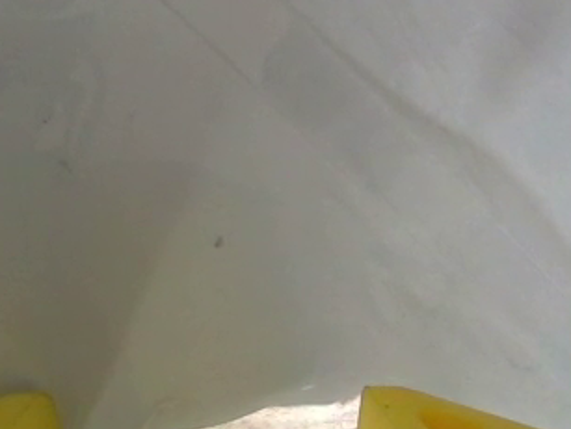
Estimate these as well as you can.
By my estimate, the spot at (246, 418) is 102 millimetres from the camera.
Looking through the camera, the spot at (276, 34) is about 91 millimetres away.
The direct distance between the spot at (246, 418) and the spot at (545, 335) works out to 52 millimetres.
The distance between the lens and the spot at (233, 195) is 94 millimetres.
In this image, the depth of the spot at (467, 335) is roughly 116 millimetres.
